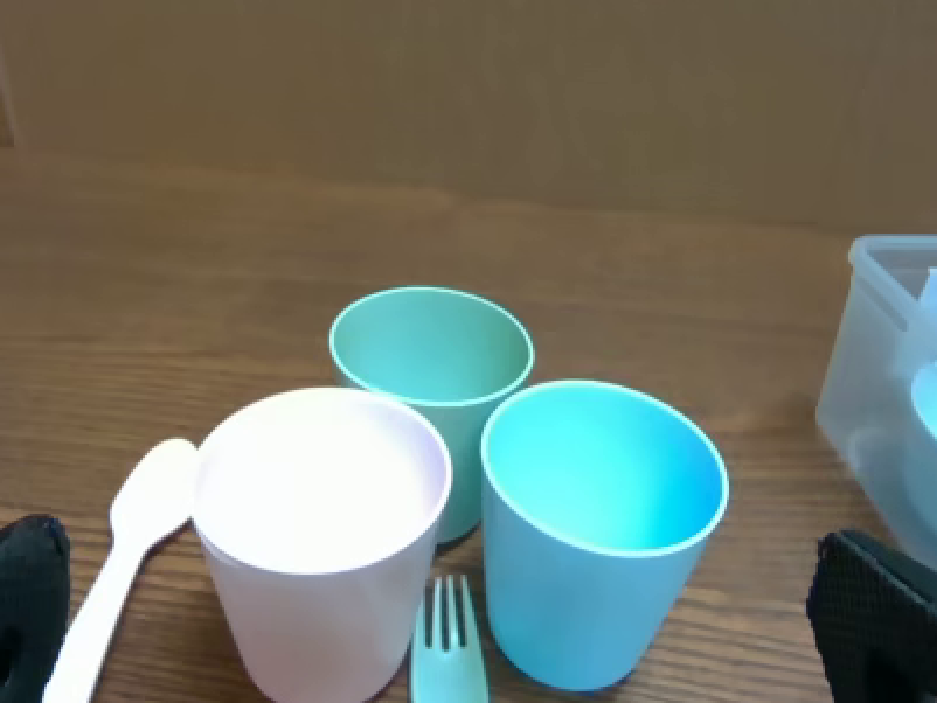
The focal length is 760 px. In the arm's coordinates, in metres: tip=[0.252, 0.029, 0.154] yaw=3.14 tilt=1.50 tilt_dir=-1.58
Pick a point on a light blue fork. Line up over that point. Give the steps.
Light blue fork: pixel (452, 669)
Going straight down, the gripper lands: below the image
Gap right in the image ≈ 0.015 m
Gap up in the image ≈ 0.091 m
Image right, in the arm's axes = (cos(yaw), sin(yaw)) = (cos(3.14), sin(3.14)) = (-1.000, 0.002)
Image up, in the arm's axes = (-sin(yaw), cos(yaw)) = (-0.002, -1.000)
Move = gap right × image right + gap up × image up = 0.015 × (-1.000, 0.002) + 0.091 × (-0.002, -1.000) = (-0.015, -0.091) m
Target = tip + move = (0.252, 0.029) + (-0.015, -0.091) = (0.237, -0.062) m
Distance to move = √((-0.015)² + (-0.091)²) = 0.092 m
Already lined up (within 0.02 m)? 0.092 ≥ 0.02, so no
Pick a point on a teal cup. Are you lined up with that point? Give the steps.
Teal cup: pixel (431, 346)
Going straight down, the gripper lands: below the image
Gap right in the image ≈ 0.002 m
Gap up in the image ≈ 0.201 m
Image right, in the arm's axes = (cos(yaw), sin(yaw)) = (cos(3.14), sin(3.14)) = (-1.000, 0.002)
Image up, in the arm's axes = (-sin(yaw), cos(yaw)) = (-0.002, -1.000)
Move = gap right × image right + gap up × image up = 0.002 × (-1.000, 0.002) + 0.201 × (-0.002, -1.000) = (-0.002, -0.201) m
Target = tip + move = (0.252, 0.029) + (-0.002, -0.201) = (0.250, -0.172) m
Distance to move = √((-0.002)² + (-0.201)²) = 0.201 m
Lined up (within 0.02 m)? 0.201 ≥ 0.02, so no
